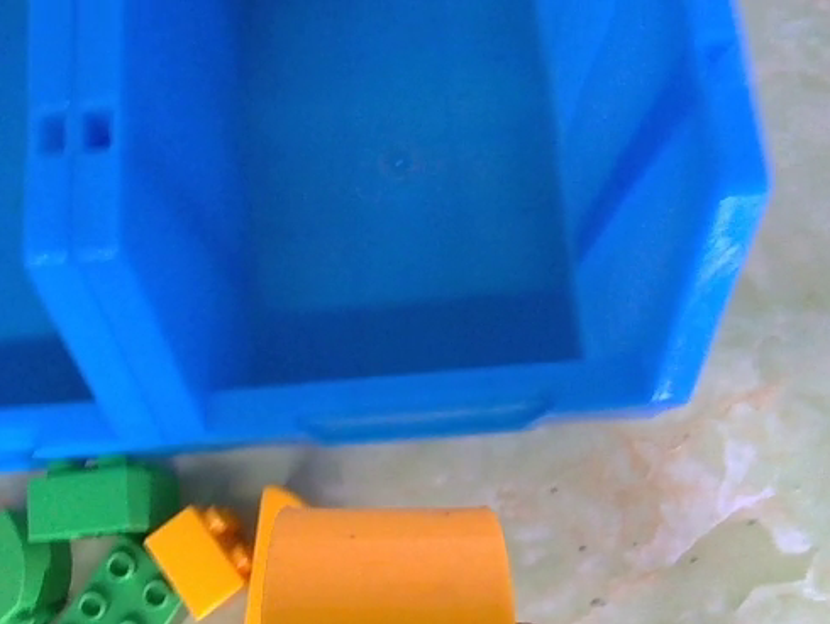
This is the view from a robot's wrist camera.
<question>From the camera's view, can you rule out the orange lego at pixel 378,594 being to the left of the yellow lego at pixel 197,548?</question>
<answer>Yes.</answer>
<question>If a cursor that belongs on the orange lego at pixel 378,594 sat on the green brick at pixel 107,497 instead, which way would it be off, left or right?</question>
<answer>Left.</answer>
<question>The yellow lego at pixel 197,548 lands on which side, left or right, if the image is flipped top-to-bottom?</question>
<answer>Left.</answer>
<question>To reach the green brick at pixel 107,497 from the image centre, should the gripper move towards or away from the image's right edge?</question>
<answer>Away from.</answer>
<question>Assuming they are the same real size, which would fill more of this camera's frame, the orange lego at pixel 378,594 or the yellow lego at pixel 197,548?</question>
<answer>The orange lego.</answer>
